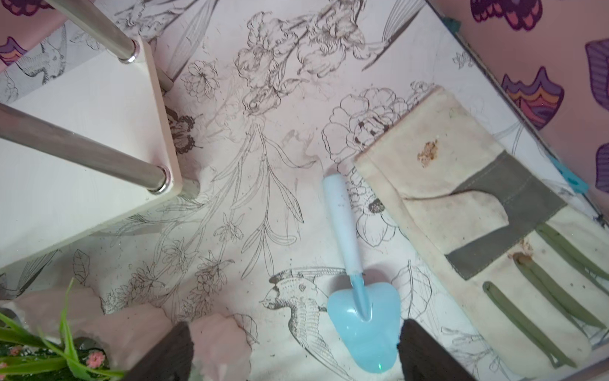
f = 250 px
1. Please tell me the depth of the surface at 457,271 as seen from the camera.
26 cm
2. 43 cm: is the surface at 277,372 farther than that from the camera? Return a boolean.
False
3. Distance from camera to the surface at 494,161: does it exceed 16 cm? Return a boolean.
True
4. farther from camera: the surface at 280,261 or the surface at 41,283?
The surface at 41,283
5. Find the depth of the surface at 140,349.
24 cm
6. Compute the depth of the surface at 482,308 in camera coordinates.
25 cm
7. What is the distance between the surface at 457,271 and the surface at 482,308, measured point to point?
4 cm
